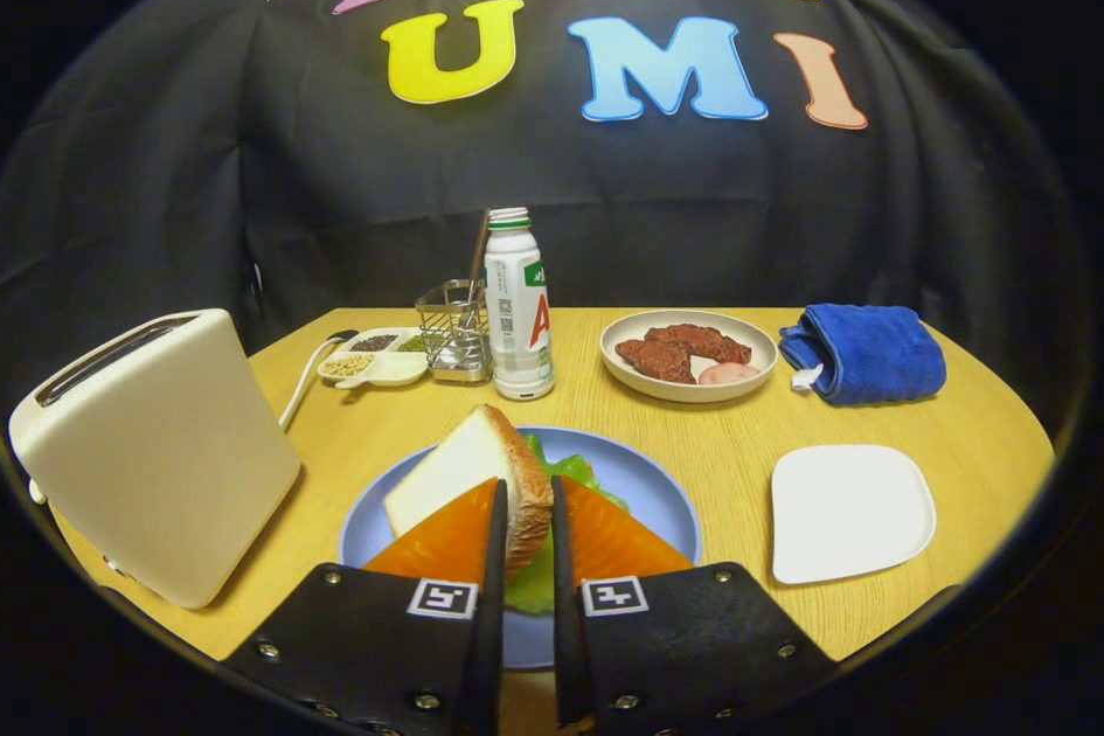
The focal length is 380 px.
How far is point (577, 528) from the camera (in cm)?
10.0
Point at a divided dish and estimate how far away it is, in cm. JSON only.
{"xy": [376, 360], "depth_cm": 45.5}
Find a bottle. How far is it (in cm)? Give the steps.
Position in the image: (516, 304)
Opposite edges: (487, 307), (548, 301)
Apparent size = sqrt((548 - 487)^2 + (307 - 301)^2) = 61 px
Actual size ≈ 5.6 cm
Distance = focal length * actual size / apparent size = 380 * 5.6 / 61 = 34.9 cm
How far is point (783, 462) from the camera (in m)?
0.220
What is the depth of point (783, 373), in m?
0.362
